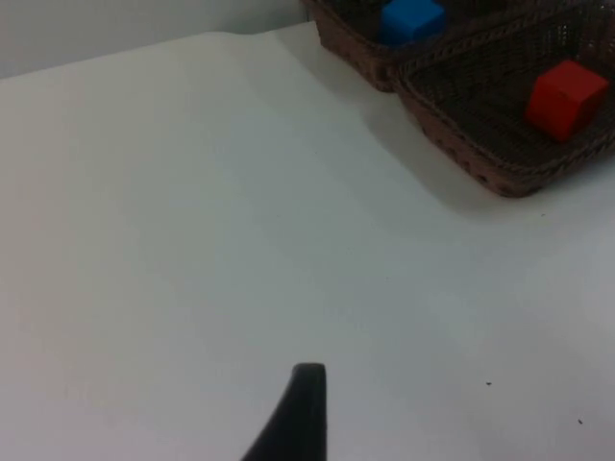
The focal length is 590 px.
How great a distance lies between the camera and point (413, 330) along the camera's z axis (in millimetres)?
459

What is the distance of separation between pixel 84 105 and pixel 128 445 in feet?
1.332

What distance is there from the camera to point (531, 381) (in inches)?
16.89

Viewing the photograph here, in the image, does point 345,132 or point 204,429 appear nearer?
point 204,429

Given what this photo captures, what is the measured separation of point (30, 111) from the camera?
0.653 m

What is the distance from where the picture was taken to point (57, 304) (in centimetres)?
48.3

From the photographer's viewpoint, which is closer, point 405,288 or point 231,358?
point 231,358

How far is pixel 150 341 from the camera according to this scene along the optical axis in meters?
0.459

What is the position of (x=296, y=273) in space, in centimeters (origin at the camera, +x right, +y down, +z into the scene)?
(-1.3, 2.7, 49.8)

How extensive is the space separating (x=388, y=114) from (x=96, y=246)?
32.7 cm

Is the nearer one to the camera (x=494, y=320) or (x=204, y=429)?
(x=204, y=429)

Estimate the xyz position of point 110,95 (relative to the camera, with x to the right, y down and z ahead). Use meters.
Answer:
(-0.226, -0.164, 0.670)

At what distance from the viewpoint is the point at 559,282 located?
1.593 ft

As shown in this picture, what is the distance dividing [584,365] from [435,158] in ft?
0.795

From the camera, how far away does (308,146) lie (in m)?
0.606

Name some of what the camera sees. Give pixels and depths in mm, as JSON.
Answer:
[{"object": "red cube", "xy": [565, 95], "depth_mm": 546}, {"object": "blue cube", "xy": [413, 19], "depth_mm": 631}]

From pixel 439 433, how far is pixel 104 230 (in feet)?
1.103

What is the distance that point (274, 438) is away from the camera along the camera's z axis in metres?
0.085
